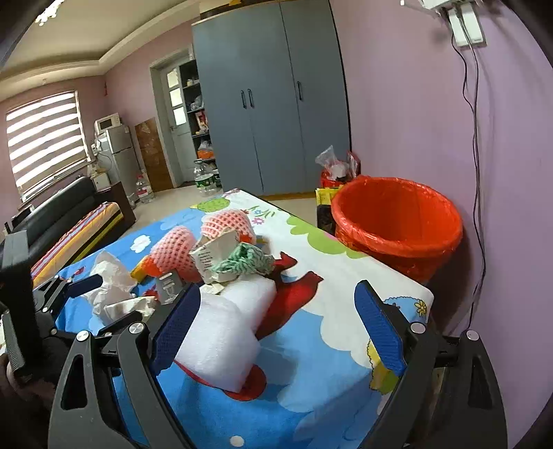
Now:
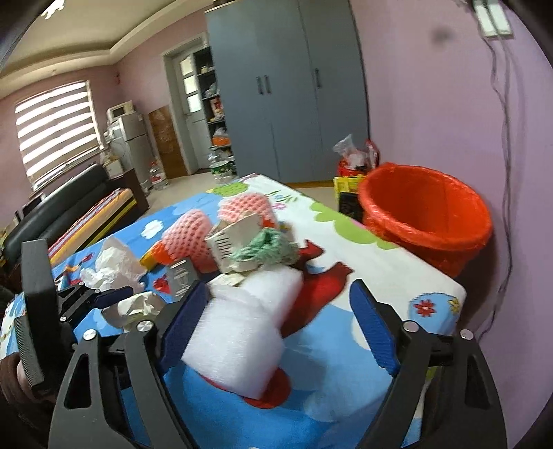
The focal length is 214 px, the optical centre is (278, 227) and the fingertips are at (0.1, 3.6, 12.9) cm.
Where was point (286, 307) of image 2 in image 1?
[260, 313]
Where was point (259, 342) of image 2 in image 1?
[237, 343]
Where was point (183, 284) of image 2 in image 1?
[170, 294]
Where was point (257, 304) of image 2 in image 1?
[235, 310]
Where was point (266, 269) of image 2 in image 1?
[243, 279]
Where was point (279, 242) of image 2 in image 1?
[253, 255]
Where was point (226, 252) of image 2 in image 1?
[207, 264]
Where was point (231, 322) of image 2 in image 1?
[212, 325]
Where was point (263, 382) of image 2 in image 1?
[241, 377]
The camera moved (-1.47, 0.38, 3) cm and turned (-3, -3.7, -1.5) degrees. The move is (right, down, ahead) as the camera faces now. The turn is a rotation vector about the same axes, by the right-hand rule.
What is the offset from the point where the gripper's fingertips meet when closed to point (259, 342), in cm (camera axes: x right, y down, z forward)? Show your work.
Same point in image 1: (237, 343)
Lens distortion: too large to triangulate
Depth by eye: about 13.3 cm
Right of the camera: about -1.3 cm
Down from the camera: about 8.0 cm
From the fingertips = (right, down, depth) - fingertips = (-1.3, 8.0, 13.3) - (0.1, 3.6, 12.9) = (-1.4, 4.4, 0.4) cm
Between the fingers? no
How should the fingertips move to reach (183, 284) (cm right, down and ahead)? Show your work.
Same point in image 1: (170, 294)
Lens distortion: too large to triangulate
Depth by eye: about 21.8 cm
Right of the camera: about -10.8 cm
Down from the camera: about 6.4 cm
From the fingertips = (right, down, depth) - fingertips = (-10.8, 6.4, 21.8) - (0.1, 3.6, 12.9) = (-10.9, 2.8, 8.9) cm
Between the fingers? no
